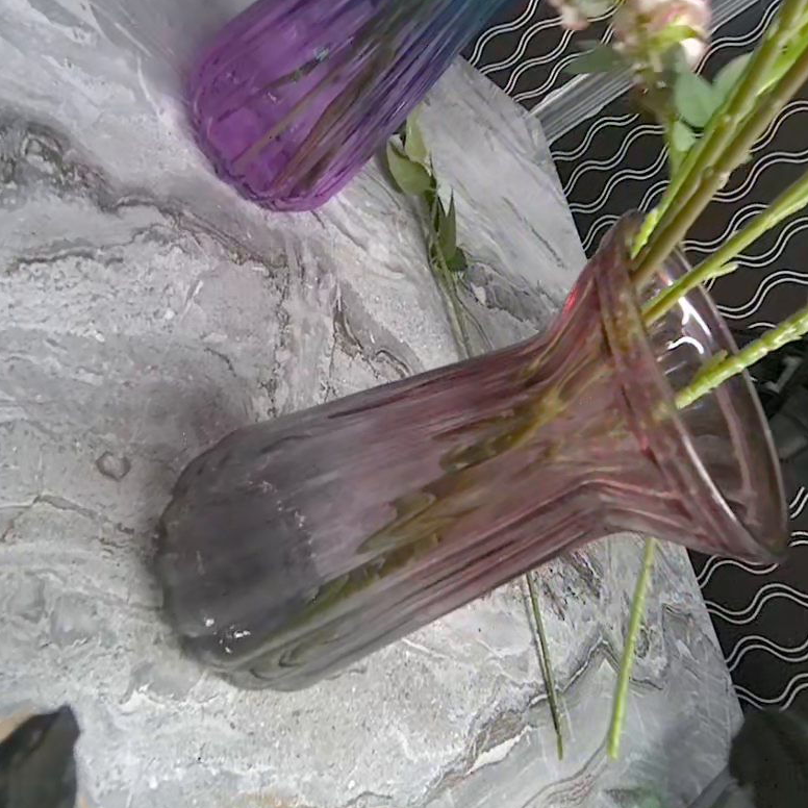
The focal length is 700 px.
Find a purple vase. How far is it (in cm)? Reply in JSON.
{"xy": [362, 511], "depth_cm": 22.6}
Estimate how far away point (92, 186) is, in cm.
32.7
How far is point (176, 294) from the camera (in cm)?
34.1
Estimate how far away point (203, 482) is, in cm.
26.6
